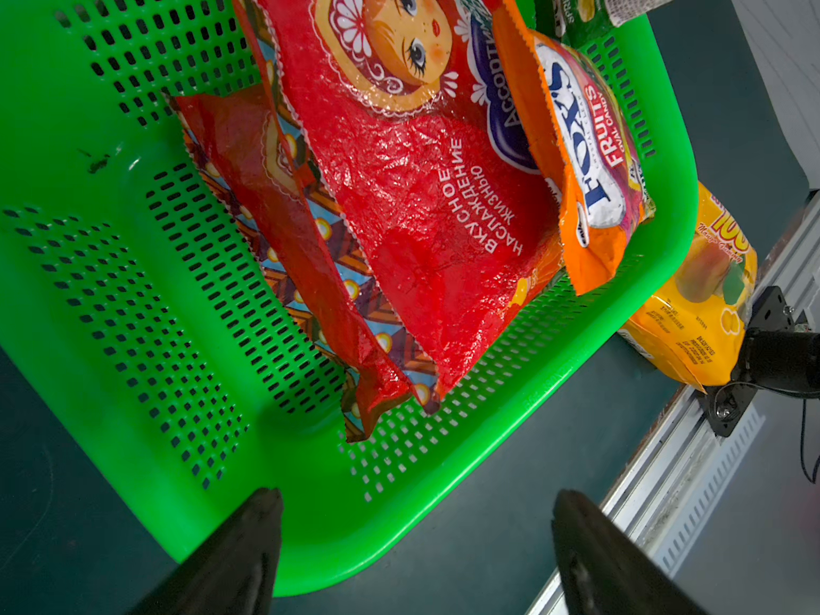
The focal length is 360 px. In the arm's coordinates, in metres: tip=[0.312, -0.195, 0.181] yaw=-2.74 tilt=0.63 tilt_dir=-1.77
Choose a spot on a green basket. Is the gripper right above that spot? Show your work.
Green basket: pixel (50, 165)
Where the gripper would land: (326, 397)
Gap right in the image ≈ -0.129 m
Gap up in the image ≈ 0.115 m
Image right, in the arm's axes = (cos(yaw), sin(yaw)) = (cos(-2.74), sin(-2.74)) = (-0.920, -0.391)
Image up, in the arm's axes = (-sin(yaw), cos(yaw)) = (0.391, -0.920)
Move = gap right × image right + gap up × image up = -0.129 × (-0.920, -0.391) + 0.115 × (0.391, -0.920) = (0.164, -0.055) m
New position = tip + move = (0.312, -0.195) + (0.164, -0.055) = (0.476, -0.250) m
Length of the move = √(0.164² + (-0.055)²) = 0.173 m
Lined up (within 0.02 m)? 0.173 ≥ 0.02, so no
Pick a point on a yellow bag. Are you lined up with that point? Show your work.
Yellow bag: pixel (698, 298)
Where the gripper would land: (326, 397)
Gap right in the image ≈ 0.299 m
Gap up in the image ≈ 0.067 m
Image right, in the arm's axes = (cos(yaw), sin(yaw)) = (cos(-2.74), sin(-2.74)) = (-0.920, -0.391)
Image up, in the arm's axes = (-sin(yaw), cos(yaw)) = (0.391, -0.920)
Move = gap right × image right + gap up × image up = 0.299 × (-0.920, -0.391) + 0.067 × (0.391, -0.920) = (-0.249, -0.179) m
New position = tip + move = (0.312, -0.195) + (-0.249, -0.179) = (0.063, -0.374) m
Length of the move = √((-0.249)² + (-0.179)²) = 0.307 m
Lined up (within 0.02 m)? 0.307 ≥ 0.02, so no
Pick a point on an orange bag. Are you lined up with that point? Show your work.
Orange bag: pixel (582, 165)
Where the gripper would land: (326, 397)
Gap right in the image ≈ 0.117 m
Gap up in the image ≈ 0.127 m
Image right, in the arm's axes = (cos(yaw), sin(yaw)) = (cos(-2.74), sin(-2.74)) = (-0.920, -0.391)
Image up, in the arm's axes = (-sin(yaw), cos(yaw)) = (0.391, -0.920)
Move = gap right × image right + gap up × image up = 0.117 × (-0.920, -0.391) + 0.127 × (0.391, -0.920) = (-0.058, -0.163) m
New position = tip + move = (0.312, -0.195) + (-0.058, -0.163) = (0.254, -0.358) m
Length of the move = √((-0.058)² + (-0.163)²) = 0.173 m
Lined up (within 0.02 m)? 0.173 ≥ 0.02, so no
